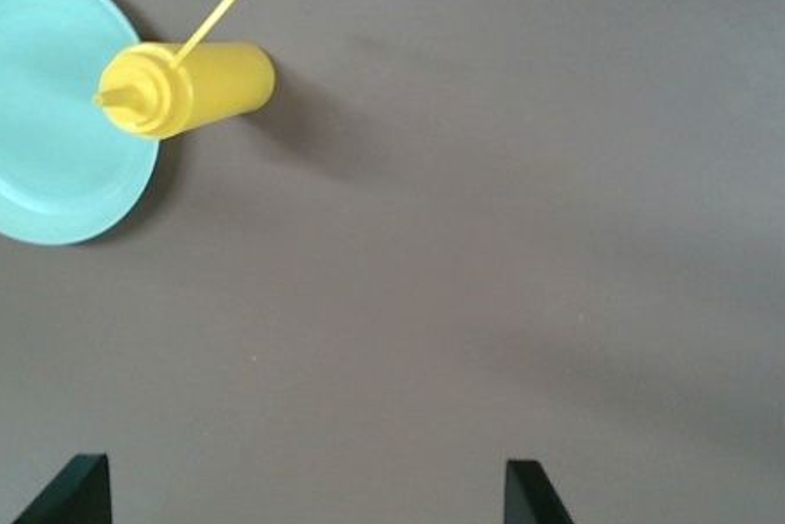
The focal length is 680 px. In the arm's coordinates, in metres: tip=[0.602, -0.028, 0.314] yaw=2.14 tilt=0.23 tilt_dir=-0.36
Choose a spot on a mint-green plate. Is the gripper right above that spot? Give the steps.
Mint-green plate: at (14, 39)
Spot straight below the gripper: (419, 204)
Offset right in the image ≈ -0.290 m
Offset up in the image ≈ 0.113 m
Image right, in the arm's axes = (cos(yaw), sin(yaw)) = (cos(2.14), sin(2.14)) = (-0.539, 0.842)
Image up, in the arm's axes = (-sin(yaw), cos(yaw)) = (-0.842, -0.539)
Move = offset right * image right + offset up * image up = -0.290 * (-0.539, 0.842) + 0.113 * (-0.842, -0.539) = (0.061, -0.305) m
New position = tip + move = (0.602, -0.028) + (0.061, -0.305) = (0.663, -0.333) m
Distance to move = sqrt(0.061^2 + (-0.305)^2) = 0.311 m
Lined up (within 0.02 m)? 0.311 >= 0.02, so no
